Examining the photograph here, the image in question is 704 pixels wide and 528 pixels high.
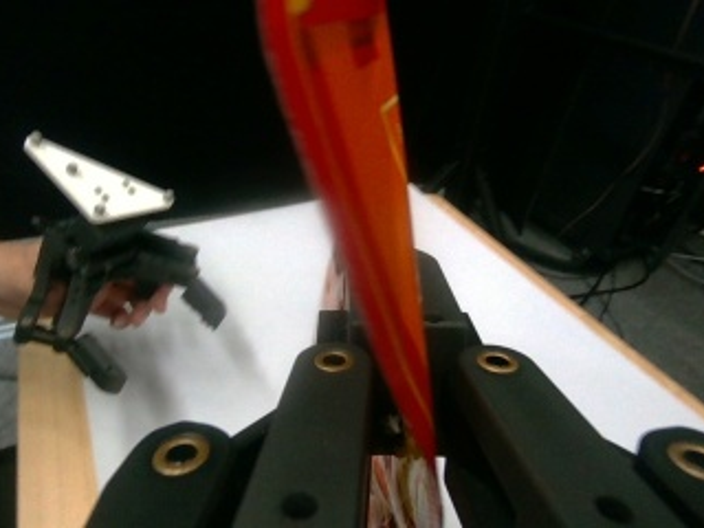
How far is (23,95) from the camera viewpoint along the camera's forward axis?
0.86 metres

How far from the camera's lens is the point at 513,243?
1691 mm

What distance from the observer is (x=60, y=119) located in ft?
2.98

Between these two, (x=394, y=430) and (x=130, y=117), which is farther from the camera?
(x=130, y=117)

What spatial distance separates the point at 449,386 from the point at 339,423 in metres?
0.03

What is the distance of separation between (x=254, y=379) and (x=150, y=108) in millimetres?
773

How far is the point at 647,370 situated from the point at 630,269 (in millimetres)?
1492

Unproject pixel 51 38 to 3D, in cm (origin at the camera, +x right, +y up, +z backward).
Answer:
(-53.4, 40.0, -82.8)

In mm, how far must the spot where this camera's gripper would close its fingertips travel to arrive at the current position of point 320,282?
440

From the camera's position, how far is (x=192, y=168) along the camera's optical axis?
43.85 inches

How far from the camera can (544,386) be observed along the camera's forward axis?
0.07 meters

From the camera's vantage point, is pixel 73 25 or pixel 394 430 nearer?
pixel 394 430

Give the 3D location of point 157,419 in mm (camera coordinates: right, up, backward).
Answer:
(-160, -128, -388)

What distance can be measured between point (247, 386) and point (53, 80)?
77.9 cm

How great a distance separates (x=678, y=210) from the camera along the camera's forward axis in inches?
62.36

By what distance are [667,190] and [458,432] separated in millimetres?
1901

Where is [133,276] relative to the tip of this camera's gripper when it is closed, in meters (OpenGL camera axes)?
(-0.173, -0.003, -0.247)

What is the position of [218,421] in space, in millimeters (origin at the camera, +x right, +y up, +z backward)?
(-111, -131, -393)

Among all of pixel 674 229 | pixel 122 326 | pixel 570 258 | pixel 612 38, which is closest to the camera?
pixel 122 326

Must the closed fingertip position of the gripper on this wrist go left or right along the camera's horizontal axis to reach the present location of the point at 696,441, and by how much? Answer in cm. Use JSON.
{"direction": "right", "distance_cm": 3.4}

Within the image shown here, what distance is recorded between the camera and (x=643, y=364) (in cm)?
51.0

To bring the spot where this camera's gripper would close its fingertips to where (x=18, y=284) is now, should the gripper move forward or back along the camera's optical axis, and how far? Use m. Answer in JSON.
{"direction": "forward", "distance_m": 0.221}

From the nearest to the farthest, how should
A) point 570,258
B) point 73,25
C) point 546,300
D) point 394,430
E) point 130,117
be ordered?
point 394,430 → point 546,300 → point 73,25 → point 130,117 → point 570,258

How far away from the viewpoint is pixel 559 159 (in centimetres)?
154.5

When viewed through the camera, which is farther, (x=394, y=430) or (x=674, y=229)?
(x=674, y=229)

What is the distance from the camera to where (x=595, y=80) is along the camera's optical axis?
4.535 ft

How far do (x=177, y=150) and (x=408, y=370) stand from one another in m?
1.11
